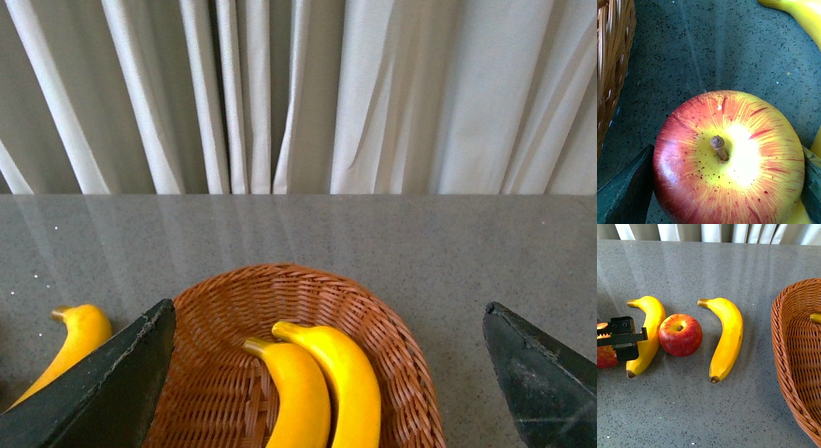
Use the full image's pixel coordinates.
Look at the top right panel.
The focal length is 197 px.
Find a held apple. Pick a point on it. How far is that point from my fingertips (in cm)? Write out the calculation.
Where the fingertips would meet: at (721, 151), depth ≈ 10.2 cm
Held apple: at (730, 151), depth ≈ 8.2 cm
Forward = object depth − fingertip depth = 8.2 − 10.2 = -2.0 cm
Right of the fingertips ≈ 0.2 cm
Down from the fingertips ≈ -0.4 cm
Total distance = √(forward² + right² + down²) = √((-2.0)² + 0.2² + (-0.4)²) = 2.0 cm
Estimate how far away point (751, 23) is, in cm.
16.3
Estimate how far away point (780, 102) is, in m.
0.147
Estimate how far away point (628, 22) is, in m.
0.101
